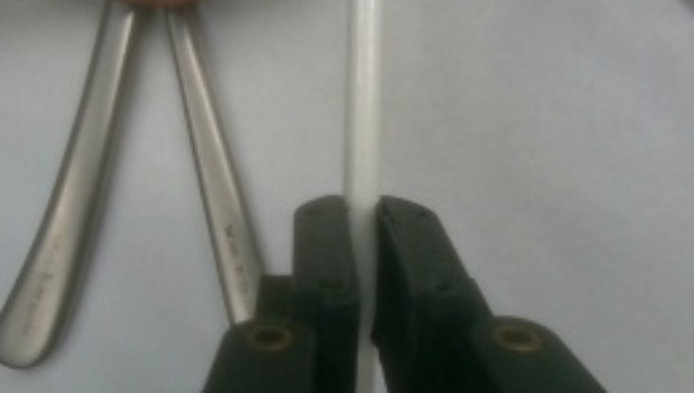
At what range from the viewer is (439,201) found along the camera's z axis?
0.162m

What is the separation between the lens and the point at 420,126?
0.162 metres

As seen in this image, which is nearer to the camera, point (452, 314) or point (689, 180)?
point (452, 314)

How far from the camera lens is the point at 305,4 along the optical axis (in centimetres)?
16.2

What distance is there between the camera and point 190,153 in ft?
0.524

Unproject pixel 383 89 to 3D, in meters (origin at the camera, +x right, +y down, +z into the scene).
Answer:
(0.010, -0.030, 0.162)

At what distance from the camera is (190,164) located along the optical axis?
0.524ft

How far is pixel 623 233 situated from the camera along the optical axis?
163 mm

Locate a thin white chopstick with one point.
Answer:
(364, 44)

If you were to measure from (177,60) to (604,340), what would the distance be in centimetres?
13.9

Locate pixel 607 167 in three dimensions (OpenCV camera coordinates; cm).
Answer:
(7.1, -0.8, 16.3)

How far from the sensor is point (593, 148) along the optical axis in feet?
0.535

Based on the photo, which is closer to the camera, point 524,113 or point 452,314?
point 452,314

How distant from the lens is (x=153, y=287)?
0.521 feet

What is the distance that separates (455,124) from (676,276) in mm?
73

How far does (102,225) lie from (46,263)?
0.057 feet

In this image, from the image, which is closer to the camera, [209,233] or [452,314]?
[452,314]

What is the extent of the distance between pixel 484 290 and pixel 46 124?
0.130 m
